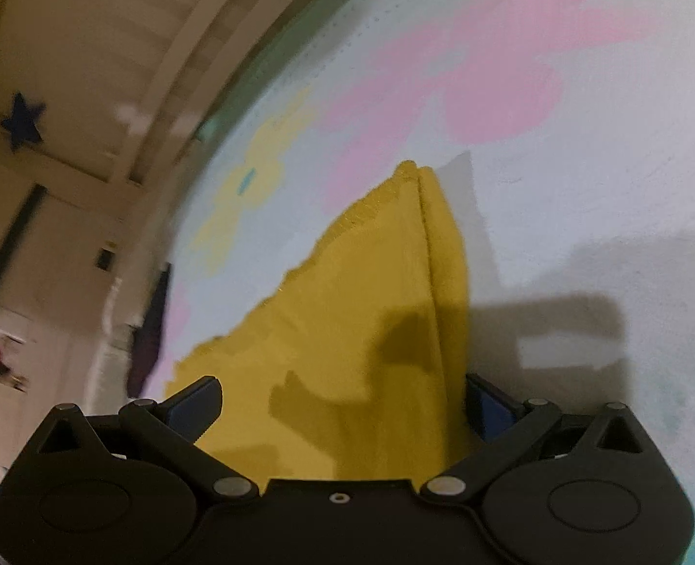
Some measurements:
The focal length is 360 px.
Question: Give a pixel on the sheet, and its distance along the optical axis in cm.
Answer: (556, 197), 13.5 cm

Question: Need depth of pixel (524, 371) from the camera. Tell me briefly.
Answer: Somewhere near 12.2 cm.

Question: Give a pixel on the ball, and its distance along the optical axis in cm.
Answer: I don't see a ball.

